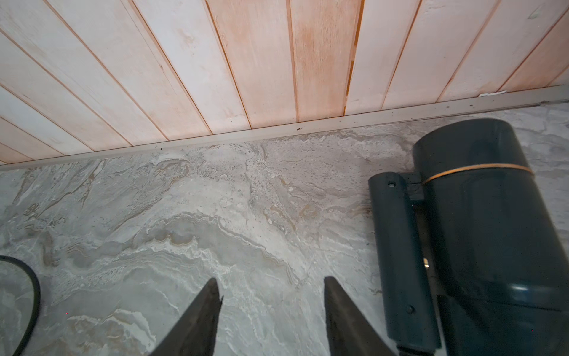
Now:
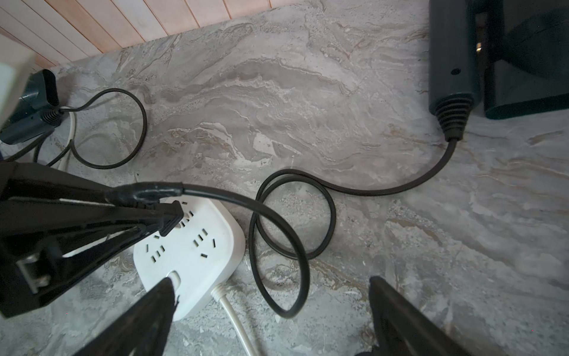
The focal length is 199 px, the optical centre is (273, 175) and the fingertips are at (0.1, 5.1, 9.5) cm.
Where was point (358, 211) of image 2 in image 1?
out of view
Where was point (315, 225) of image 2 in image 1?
out of view
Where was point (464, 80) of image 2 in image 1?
[423, 330]
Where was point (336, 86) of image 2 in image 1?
[283, 269]
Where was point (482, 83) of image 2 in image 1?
[438, 316]
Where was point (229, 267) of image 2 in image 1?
out of view
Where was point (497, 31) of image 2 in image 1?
[442, 253]
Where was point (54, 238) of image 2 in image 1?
out of view
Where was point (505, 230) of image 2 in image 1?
out of view
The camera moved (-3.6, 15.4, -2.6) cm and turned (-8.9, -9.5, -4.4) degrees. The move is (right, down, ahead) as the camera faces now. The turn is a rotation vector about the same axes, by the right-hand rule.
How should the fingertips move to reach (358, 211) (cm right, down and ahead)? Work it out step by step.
Match in image 1: out of view, so can't triangulate
Depth: about 18.2 cm
Right of the camera: about 7.9 cm
Down from the camera: about 3.0 cm
From the fingertips = (right, down, depth) - fingertips = (7.9, 3.0, 18.2) - (0.1, 5.1, 9.5) = (7.8, -2.1, 8.7) cm
Between the fingers? no
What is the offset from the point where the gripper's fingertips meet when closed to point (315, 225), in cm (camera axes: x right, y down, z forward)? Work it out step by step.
Match in image 1: out of view, so can't triangulate
Depth: about 19.0 cm
Right of the camera: about 4.1 cm
Down from the camera: about 4.4 cm
From the fingertips = (right, down, depth) - fingertips = (4.1, 4.4, 19.0) - (0.1, 5.1, 9.5) = (4.0, -0.7, 9.5) cm
Between the fingers? no
